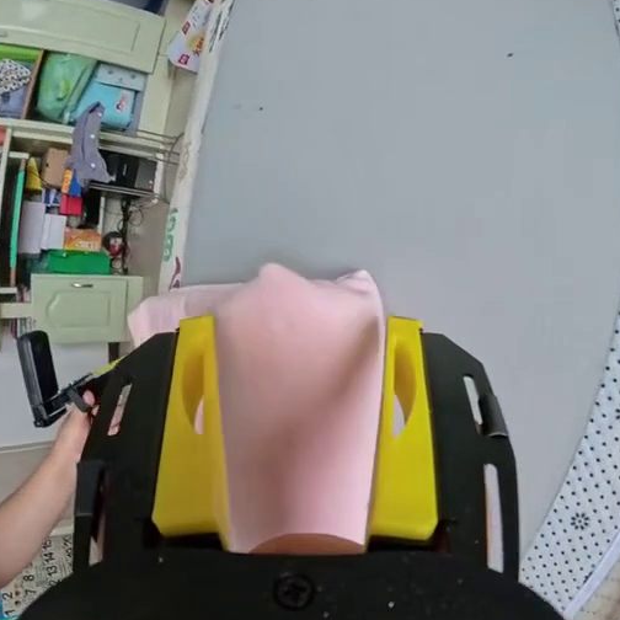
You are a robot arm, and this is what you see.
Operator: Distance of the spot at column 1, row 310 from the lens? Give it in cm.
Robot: approximately 127.8 centimeters
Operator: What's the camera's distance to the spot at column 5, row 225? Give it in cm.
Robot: approximately 124.9 centimeters
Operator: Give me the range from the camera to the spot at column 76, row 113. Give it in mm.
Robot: approximately 1348 millimeters
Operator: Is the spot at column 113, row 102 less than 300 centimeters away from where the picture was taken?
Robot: yep
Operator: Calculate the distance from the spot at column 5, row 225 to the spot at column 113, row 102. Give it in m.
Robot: approximately 0.850 meters
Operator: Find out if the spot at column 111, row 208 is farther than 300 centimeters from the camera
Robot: nope
